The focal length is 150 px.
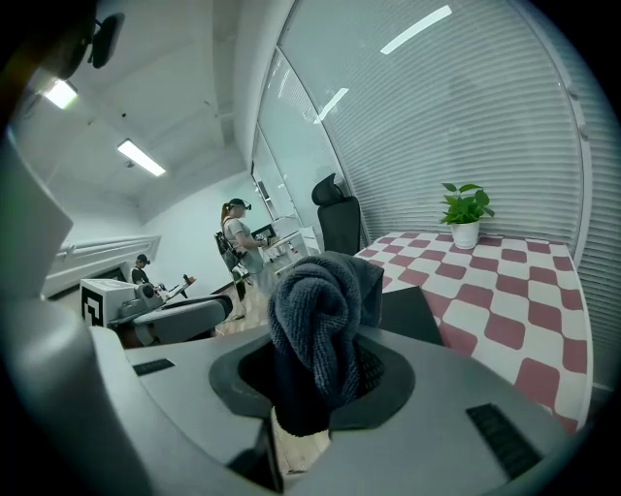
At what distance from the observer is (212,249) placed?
3117 mm

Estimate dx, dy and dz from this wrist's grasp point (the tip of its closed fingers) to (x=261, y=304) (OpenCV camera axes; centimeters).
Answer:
(-78.8, 85.1, 203.8)

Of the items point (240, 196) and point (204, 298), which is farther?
point (240, 196)

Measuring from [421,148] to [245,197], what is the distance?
12.060 feet

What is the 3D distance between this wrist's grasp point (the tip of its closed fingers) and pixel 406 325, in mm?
273

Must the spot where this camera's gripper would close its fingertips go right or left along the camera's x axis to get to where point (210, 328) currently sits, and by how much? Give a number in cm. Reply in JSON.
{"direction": "left", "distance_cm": 9.7}

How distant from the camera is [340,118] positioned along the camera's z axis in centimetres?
68.1

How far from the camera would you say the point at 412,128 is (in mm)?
421

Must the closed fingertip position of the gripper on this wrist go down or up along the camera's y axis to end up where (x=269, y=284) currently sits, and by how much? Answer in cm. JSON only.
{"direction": "down", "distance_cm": 44.1}

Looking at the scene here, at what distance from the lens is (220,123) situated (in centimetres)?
213.3

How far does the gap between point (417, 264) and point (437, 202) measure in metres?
0.320

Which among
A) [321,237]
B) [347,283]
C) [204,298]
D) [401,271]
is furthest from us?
[321,237]

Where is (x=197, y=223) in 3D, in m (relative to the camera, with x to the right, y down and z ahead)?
(-2.712, -0.571, 2.922)

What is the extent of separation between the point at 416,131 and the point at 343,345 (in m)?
0.742

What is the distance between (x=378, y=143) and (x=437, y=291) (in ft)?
2.267

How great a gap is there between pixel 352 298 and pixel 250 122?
101.55 inches

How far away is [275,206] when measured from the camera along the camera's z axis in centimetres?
276.2

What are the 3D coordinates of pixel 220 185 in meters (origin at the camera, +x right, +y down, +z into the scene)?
(-2.217, -1.506, 3.060)

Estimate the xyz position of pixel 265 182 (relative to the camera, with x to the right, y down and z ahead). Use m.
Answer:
(-0.859, -1.195, 2.494)

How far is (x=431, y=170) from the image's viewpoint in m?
0.455

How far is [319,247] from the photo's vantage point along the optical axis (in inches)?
55.00

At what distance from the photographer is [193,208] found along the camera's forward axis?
2.848 m

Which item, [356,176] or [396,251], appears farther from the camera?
[356,176]

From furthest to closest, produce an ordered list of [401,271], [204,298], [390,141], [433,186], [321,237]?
[321,237] > [390,141] > [433,186] > [401,271] > [204,298]

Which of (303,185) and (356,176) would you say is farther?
(303,185)

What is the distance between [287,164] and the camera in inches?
58.57

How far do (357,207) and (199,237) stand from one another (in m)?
3.662
